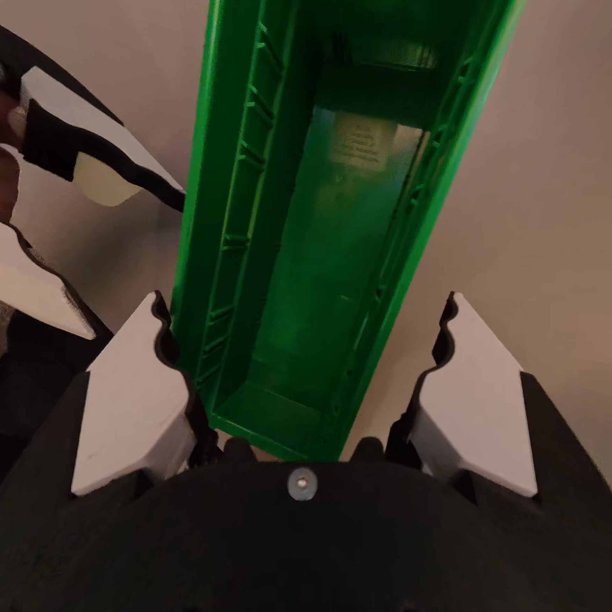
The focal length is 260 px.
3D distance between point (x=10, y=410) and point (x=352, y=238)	46 cm
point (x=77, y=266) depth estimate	26 cm
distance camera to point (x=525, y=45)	16 cm
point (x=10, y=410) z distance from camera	32 cm
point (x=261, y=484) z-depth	5 cm
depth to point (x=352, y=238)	17 cm
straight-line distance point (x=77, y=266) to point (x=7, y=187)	12 cm
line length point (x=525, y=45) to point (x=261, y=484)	26 cm
